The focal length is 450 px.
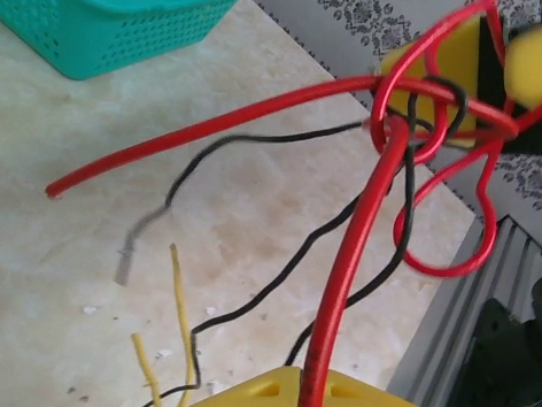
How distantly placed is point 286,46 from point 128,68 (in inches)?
10.62

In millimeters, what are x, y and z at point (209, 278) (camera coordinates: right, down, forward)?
(-46, 58, 346)

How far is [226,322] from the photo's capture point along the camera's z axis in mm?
330

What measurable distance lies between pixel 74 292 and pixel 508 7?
0.598m

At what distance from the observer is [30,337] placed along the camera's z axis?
10.39 inches

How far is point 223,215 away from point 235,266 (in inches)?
1.98

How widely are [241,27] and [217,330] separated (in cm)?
44.2

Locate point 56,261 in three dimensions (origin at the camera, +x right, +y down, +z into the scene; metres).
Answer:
(-0.139, 0.038, 0.300)

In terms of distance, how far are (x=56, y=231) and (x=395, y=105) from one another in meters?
0.241

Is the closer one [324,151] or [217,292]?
[217,292]

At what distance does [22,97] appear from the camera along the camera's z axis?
37.0 cm

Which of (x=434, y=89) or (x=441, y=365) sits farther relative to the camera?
(x=441, y=365)

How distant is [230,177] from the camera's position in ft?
1.401

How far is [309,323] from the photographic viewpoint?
363mm

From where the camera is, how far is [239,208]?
1.338 feet

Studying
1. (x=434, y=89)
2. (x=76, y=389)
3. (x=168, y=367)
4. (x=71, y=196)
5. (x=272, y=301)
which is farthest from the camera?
(x=272, y=301)

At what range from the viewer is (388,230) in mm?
496

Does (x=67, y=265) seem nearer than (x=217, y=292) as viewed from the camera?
Yes

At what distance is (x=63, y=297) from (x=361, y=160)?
37.9 cm

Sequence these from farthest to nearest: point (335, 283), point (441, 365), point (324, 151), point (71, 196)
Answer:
point (324, 151) → point (441, 365) → point (71, 196) → point (335, 283)

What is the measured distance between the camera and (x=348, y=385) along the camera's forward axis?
0.263ft

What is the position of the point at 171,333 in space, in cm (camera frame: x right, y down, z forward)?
(-6.6, 8.8, 30.5)

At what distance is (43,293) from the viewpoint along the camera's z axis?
11.14 inches
